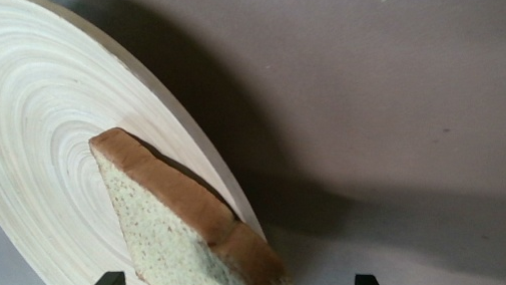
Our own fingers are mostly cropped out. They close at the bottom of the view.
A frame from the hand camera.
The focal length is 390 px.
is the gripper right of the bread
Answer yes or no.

yes

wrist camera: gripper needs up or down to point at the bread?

Go up to aim at the bread.

